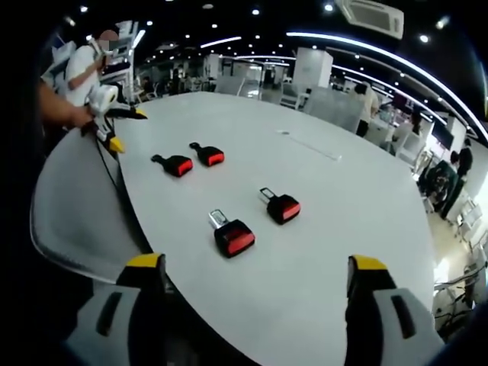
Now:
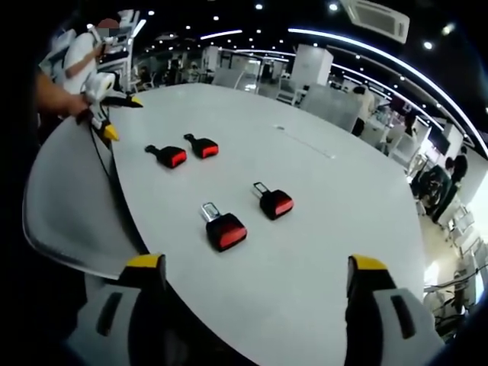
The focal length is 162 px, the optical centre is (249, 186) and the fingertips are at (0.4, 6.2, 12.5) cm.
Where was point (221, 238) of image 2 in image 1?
[229, 244]
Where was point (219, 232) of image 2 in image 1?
[227, 239]
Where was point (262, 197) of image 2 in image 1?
[269, 203]
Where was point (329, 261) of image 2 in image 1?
[337, 263]
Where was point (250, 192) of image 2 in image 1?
[257, 198]
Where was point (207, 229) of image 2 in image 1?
[215, 236]
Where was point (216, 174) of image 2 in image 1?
[223, 181]
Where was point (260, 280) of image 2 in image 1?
[269, 285]
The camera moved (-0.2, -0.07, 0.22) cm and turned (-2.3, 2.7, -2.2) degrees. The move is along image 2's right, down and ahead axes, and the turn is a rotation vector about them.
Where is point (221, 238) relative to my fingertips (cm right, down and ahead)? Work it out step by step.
Same point in image 1: (229, 244)
Lens distortion: small
With the camera's turn undone = (229, 244) rotated by (2.3, -2.7, 2.2) degrees = (219, 236)
Shift in x = 219 - 221 = -2 px, too small to triangulate
Estimated depth ≈ 21.1 cm
Right of the camera ≈ -3.9 cm
Down from the camera ≈ 7.1 cm
Offset = (right, down, depth) - fingertips = (-3.9, 7.1, 21.1) - (0.4, 6.2, 12.5) = (-4.3, 0.9, 8.6) cm
Is that point where the fingertips would close? no
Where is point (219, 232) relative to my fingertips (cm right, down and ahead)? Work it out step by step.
Same point in image 1: (227, 239)
Lens distortion: small
With the camera's turn undone = (227, 239) rotated by (2.3, -2.7, 2.2) degrees = (218, 231)
Shift in x = 218 - 219 = -1 px, too small to triangulate
Estimated depth ≈ 21.5 cm
Right of the camera ≈ -4.2 cm
Down from the camera ≈ 6.4 cm
Offset = (right, down, depth) - fingertips = (-4.2, 6.4, 21.5) - (0.4, 6.2, 12.5) = (-4.6, 0.2, 9.0) cm
Is that point where the fingertips would close? no
